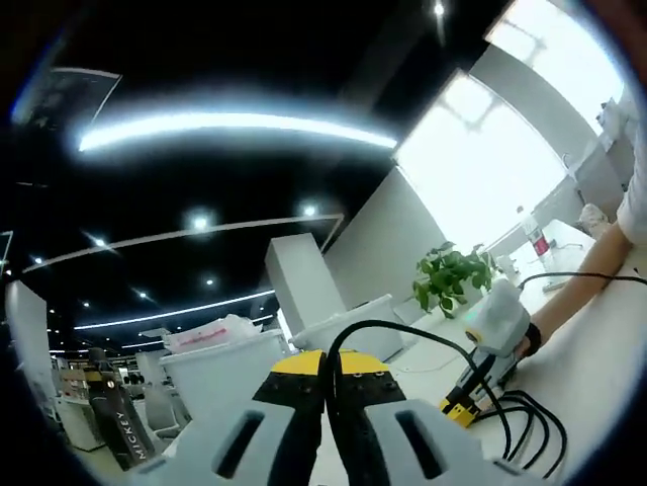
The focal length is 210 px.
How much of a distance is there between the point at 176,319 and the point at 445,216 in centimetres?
607.5

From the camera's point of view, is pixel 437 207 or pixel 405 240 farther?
pixel 405 240

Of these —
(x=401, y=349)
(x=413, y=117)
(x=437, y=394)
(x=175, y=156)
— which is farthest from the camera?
(x=413, y=117)

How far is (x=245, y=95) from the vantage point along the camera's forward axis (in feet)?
5.08

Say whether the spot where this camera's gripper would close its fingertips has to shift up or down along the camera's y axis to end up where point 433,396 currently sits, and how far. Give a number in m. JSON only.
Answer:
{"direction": "down", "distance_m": 0.215}

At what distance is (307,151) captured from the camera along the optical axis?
2474 mm

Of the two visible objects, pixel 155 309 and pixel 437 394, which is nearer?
pixel 437 394

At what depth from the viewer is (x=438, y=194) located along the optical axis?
8.145 feet

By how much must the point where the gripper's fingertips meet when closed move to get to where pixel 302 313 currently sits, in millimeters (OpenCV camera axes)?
(-390, 876, 2720)

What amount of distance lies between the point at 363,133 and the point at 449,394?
92.00 inches

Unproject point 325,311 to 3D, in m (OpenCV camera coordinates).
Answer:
(-0.088, 0.938, 2.997)

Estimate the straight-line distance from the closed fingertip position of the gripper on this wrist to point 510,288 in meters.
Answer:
0.21

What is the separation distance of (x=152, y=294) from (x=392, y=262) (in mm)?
4785

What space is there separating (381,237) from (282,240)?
63.25 inches

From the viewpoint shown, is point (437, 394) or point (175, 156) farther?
point (175, 156)

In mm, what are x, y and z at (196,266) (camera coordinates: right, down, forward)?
(-2446, 370, 3321)

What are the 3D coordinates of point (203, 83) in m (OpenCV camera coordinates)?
(-1.150, -1.468, 1.236)

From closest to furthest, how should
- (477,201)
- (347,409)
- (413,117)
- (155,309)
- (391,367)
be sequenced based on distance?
(347,409), (391,367), (477,201), (413,117), (155,309)

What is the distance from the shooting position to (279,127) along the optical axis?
1605 mm

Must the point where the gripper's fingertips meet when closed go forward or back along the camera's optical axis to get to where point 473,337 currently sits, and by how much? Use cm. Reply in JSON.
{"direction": "forward", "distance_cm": 6.9}

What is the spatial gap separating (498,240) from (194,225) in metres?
3.69

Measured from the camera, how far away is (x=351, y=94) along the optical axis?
1.95m

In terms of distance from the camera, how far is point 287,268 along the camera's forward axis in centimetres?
314.0

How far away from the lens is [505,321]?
16.6cm

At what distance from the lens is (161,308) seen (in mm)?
3708

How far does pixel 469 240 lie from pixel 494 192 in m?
0.67

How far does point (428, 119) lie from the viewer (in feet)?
7.59
